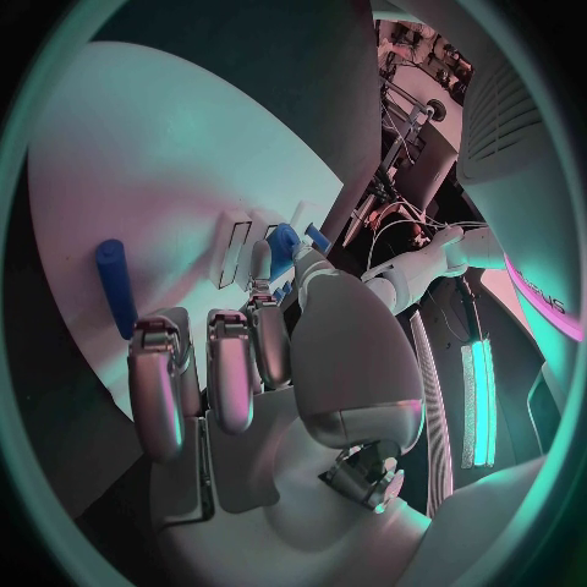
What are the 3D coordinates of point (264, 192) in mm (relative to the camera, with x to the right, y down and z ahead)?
(-21, -72, 135)

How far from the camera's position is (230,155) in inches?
3.39

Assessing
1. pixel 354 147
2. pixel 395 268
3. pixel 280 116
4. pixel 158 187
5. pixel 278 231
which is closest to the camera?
pixel 158 187

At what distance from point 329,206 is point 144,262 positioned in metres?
0.311

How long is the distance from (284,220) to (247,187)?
2.23 inches

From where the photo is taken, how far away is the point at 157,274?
87 millimetres

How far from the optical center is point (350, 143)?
22.1cm

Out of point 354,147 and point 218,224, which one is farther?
point 354,147

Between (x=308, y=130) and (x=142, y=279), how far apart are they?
170 millimetres

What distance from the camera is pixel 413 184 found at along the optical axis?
3.231 feet

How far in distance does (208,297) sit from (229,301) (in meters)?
0.043

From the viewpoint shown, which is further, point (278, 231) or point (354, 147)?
point (354, 147)

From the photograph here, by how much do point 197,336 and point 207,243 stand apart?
0.345 feet

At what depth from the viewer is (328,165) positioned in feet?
0.676

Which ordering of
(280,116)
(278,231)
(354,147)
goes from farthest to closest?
(354,147), (278,231), (280,116)

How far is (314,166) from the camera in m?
0.177

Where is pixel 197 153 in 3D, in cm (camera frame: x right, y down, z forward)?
(-4.9, -6.0, 6.8)

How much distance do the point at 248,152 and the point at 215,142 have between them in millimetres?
28

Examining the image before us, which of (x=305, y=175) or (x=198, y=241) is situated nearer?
(x=198, y=241)

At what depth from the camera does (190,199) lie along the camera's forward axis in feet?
0.267

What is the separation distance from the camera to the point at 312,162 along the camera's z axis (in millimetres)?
166

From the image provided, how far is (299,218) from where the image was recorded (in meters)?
0.207

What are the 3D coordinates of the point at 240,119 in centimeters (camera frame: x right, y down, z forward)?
(-2.9, -8.3, 7.4)
